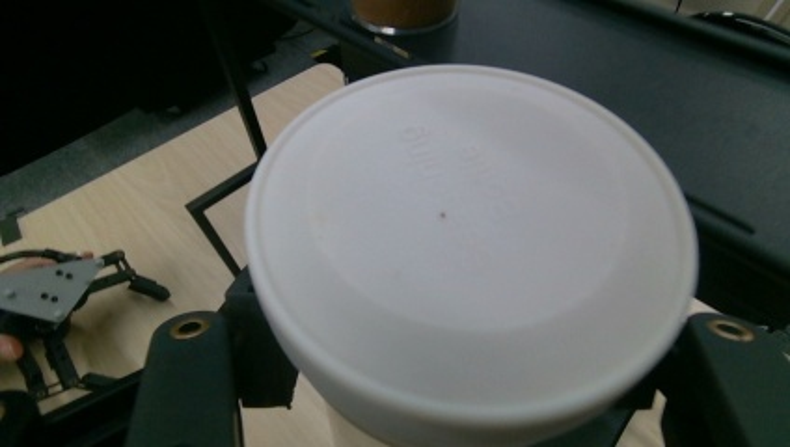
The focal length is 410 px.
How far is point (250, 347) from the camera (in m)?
0.08
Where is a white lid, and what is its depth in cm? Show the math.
Location: (472, 244)
Edges: (254, 276), (691, 226)
Span in pixels = √((691 - 254)² + (276 - 226)²) = 440 px
Physical span ≈ 7.5 cm
Depth = focal length × physical span / span in pixels = 410 × 7.5 / 440 = 7.0 cm
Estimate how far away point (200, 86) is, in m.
1.54
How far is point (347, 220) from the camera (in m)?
0.07
